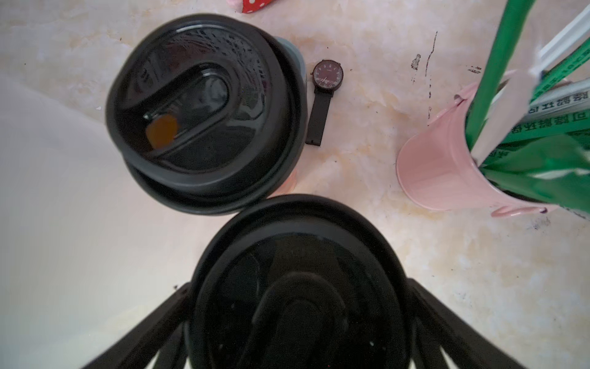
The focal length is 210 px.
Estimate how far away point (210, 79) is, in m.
0.088
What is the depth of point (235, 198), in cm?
9.1
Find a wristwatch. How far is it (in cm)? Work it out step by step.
Pixel: (322, 95)
Opposite edges: (321, 140), (328, 60)
Size in pixels = sqrt((328 - 321)^2 + (140 - 60)^2) = 80 px
Real size ≈ 10.2 cm
Distance from the camera = focal length * real size / size in pixels = 210 * 10.2 / 80 = 26.8 cm
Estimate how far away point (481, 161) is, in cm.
13.2
